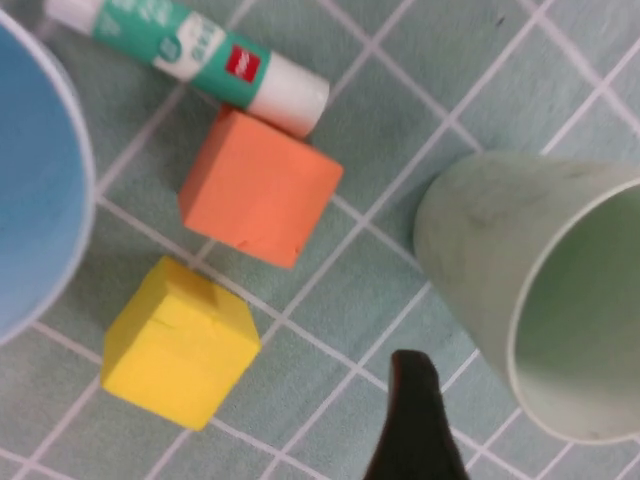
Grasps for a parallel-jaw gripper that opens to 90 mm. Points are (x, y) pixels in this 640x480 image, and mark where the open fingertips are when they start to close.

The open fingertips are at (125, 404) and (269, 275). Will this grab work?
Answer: Yes

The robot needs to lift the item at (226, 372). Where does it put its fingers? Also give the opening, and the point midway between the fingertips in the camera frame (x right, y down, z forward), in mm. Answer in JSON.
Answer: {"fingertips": [[68, 341], [277, 312]], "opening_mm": 70, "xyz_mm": [-50, 27, 210]}

